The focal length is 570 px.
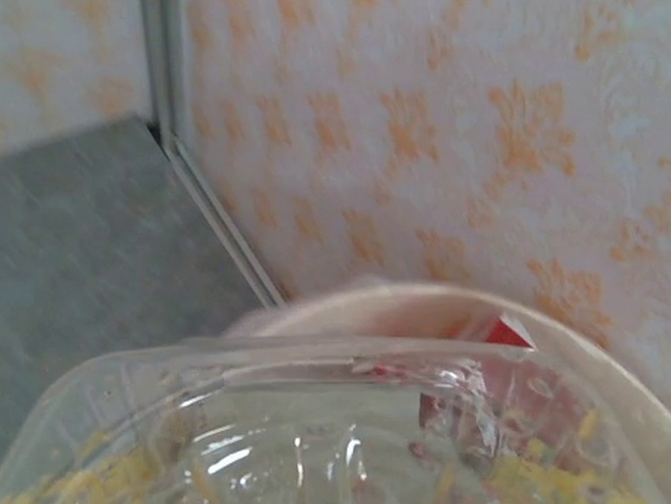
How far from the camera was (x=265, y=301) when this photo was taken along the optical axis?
59.3 centimetres

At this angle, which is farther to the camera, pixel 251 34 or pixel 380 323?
pixel 251 34

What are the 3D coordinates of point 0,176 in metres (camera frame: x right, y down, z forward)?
(-0.364, -0.082, 0.614)

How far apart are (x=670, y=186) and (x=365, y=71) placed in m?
0.205

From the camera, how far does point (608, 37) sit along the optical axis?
0.768 ft

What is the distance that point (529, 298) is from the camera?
1.080ft

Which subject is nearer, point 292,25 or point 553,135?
point 553,135

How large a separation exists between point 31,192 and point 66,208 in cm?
4.3

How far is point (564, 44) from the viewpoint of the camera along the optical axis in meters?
0.252

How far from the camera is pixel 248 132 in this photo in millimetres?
573

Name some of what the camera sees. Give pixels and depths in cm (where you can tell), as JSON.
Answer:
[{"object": "bin", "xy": [435, 305], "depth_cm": 28.0}, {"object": "red carton", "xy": [494, 331]}, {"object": "clear plastic bottle", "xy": [318, 498]}]

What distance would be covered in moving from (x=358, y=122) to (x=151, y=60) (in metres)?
0.347

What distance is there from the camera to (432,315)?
284 mm

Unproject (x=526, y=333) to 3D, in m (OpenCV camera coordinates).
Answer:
(0.095, 0.040, 0.284)

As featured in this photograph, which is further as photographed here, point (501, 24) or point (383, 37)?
point (383, 37)

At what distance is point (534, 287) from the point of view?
32.3 cm

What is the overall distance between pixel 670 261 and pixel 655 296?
0.81 inches

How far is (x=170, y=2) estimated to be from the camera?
57.6cm
